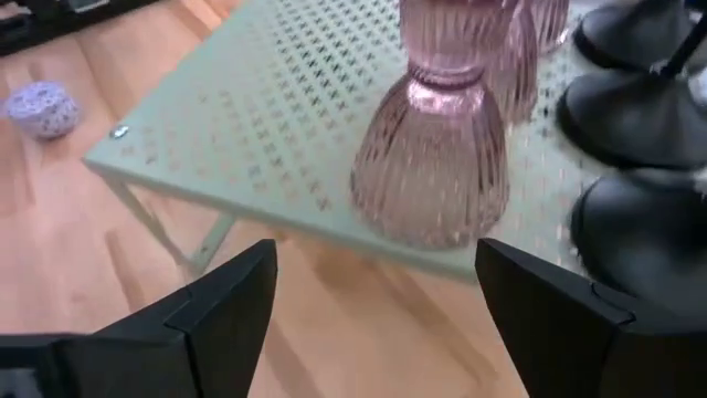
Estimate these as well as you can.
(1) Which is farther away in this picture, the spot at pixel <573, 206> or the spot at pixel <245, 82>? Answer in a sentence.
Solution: As for the spot at pixel <573, 206> and the spot at pixel <245, 82>, the farther away is the spot at pixel <245, 82>.
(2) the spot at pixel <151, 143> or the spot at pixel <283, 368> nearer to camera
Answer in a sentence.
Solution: The spot at pixel <151, 143> and the spot at pixel <283, 368> differ in depth, and the closer of them is the spot at pixel <151, 143>.
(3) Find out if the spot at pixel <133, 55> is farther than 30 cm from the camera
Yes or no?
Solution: Yes
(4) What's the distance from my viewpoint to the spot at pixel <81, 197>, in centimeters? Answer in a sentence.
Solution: In camera coordinates, the spot at pixel <81, 197> has a depth of 34.9 cm.
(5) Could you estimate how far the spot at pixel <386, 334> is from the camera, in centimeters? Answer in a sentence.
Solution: Seen from the camera, the spot at pixel <386, 334> lies at a depth of 25.4 cm.
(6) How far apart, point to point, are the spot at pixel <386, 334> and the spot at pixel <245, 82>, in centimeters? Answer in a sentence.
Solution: The spot at pixel <386, 334> and the spot at pixel <245, 82> are 19.1 cm apart.
